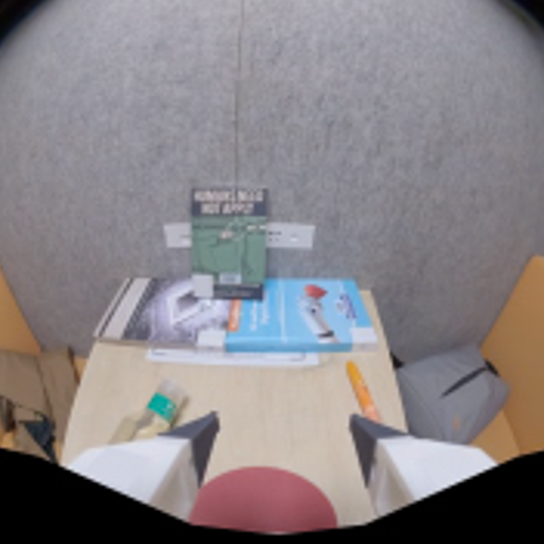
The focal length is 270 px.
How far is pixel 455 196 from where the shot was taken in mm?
465

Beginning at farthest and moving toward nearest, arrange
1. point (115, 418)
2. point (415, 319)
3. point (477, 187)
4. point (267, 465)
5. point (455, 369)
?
point (415, 319), point (455, 369), point (477, 187), point (115, 418), point (267, 465)

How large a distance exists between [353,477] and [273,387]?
0.180m

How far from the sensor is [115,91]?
35.1 centimetres

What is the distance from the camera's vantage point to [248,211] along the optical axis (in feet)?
1.531

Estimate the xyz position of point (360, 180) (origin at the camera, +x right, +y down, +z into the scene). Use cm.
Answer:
(16.1, -17.1, 46.2)

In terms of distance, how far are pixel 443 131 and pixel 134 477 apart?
1.998 feet

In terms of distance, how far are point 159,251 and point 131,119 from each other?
287 millimetres

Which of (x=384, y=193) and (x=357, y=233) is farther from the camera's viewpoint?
(x=357, y=233)

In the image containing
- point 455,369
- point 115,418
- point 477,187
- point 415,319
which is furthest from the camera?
point 415,319

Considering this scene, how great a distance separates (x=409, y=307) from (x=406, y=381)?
7.56 inches

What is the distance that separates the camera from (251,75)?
14.20 inches

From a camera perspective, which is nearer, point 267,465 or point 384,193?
point 267,465

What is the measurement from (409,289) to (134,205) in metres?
0.641

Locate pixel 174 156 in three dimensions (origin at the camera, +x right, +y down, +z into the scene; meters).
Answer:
(-0.176, -0.213, 0.437)

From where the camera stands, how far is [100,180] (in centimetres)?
44.8

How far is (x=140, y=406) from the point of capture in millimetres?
331

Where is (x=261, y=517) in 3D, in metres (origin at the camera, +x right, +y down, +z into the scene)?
(-0.015, 0.273, 0.206)

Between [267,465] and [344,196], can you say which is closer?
[267,465]

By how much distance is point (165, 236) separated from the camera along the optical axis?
1.710ft

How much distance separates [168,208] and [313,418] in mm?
446

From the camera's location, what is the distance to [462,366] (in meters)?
0.525

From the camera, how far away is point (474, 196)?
459 millimetres
